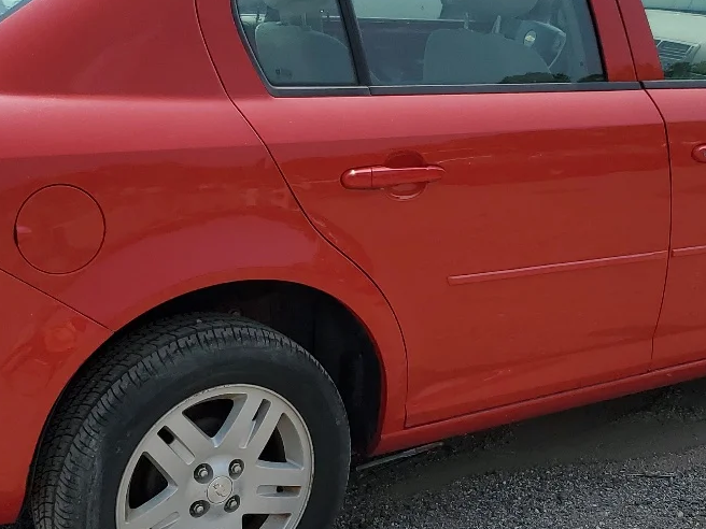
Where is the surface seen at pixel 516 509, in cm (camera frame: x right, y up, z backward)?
(43, -64, -355)

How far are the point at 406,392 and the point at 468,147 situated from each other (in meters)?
0.58

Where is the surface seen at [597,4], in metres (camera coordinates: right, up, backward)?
(0.61, 0.65, -3.34)

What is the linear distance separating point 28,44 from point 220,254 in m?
0.56

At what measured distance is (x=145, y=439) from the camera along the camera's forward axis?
2700mm

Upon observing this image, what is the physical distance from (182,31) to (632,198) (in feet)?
3.97

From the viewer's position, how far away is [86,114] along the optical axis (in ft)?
8.52

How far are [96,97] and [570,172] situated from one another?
1.15 meters

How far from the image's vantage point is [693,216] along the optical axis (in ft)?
11.2

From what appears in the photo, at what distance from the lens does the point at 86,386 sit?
2.67 meters

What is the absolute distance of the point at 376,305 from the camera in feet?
9.72

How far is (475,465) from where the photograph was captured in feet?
12.5

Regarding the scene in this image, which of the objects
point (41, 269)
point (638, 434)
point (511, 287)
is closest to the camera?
point (41, 269)

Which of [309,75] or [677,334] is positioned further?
[677,334]

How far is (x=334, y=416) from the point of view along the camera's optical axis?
2933 millimetres

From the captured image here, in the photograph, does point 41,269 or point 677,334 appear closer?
point 41,269

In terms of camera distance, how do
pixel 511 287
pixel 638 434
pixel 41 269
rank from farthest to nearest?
pixel 638 434 → pixel 511 287 → pixel 41 269

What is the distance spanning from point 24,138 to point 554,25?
1.40 m

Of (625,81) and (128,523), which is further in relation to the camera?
(625,81)

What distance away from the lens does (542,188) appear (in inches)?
123

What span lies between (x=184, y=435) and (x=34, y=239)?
527 mm

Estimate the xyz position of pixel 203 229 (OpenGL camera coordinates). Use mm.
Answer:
(-296, 70, -2677)

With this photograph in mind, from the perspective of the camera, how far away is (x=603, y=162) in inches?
127
